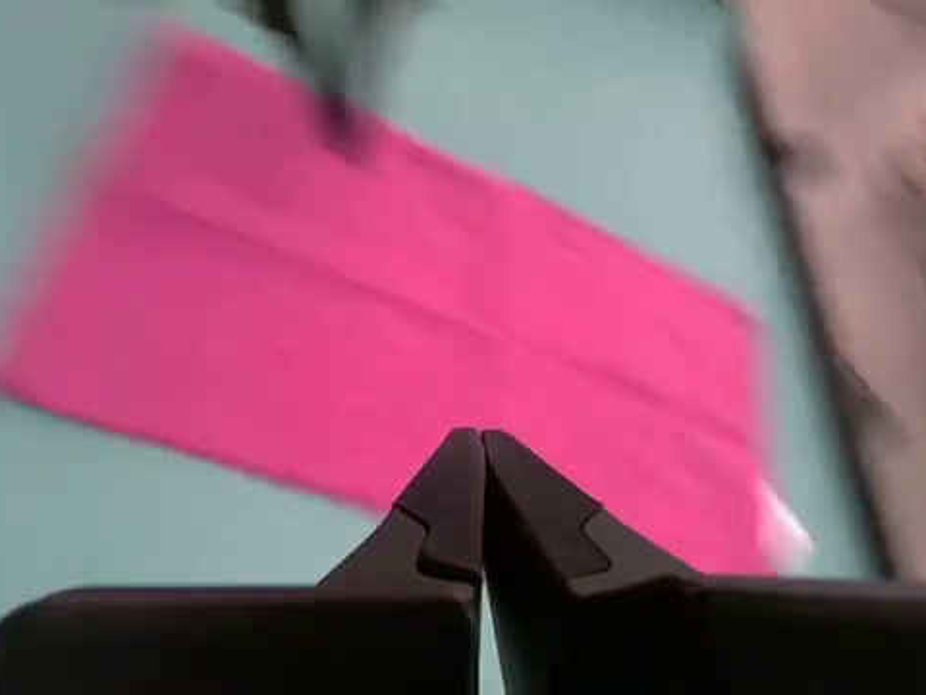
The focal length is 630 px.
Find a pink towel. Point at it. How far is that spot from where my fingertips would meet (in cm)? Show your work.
Where the fingertips would meet: pixel (472, 456), depth ≈ 10.9 cm
Pink towel: pixel (301, 305), depth ≈ 34.3 cm
Ahead = object depth − fingertip depth = 34.3 − 10.9 = 23.4 cm
Right of the fingertips ≈ -7.1 cm
Down from the fingertips ≈ -4.3 cm
Distance = √(ahead² + right² + down²) = √(23.4² + (-7.1)² + (-4.3)²) = 24.8 cm
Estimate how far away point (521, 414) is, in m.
0.38
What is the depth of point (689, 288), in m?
0.50
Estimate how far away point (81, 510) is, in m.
0.26
